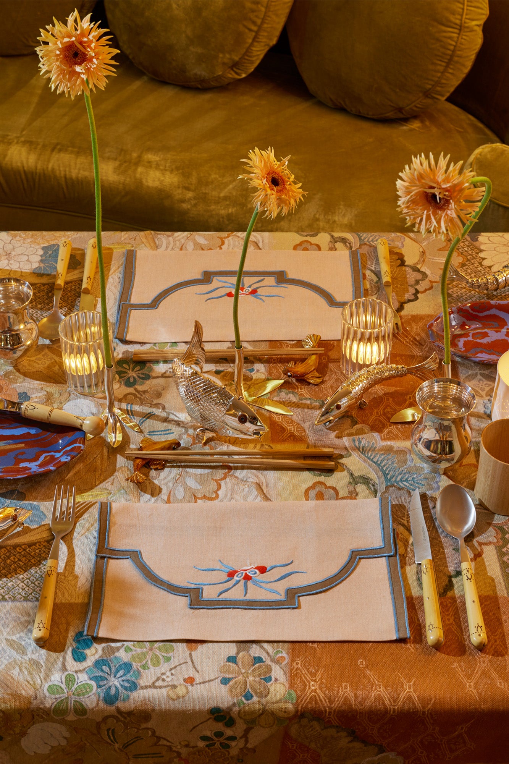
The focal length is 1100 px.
**Does the pair of wooden chopsticks at (248, 457) measure less than 0.04 m from side to side? (Y/N)**
Y.

**Let me know the depth of the pair of wooden chopsticks at (248, 457).**
Approx. 1.4 m.

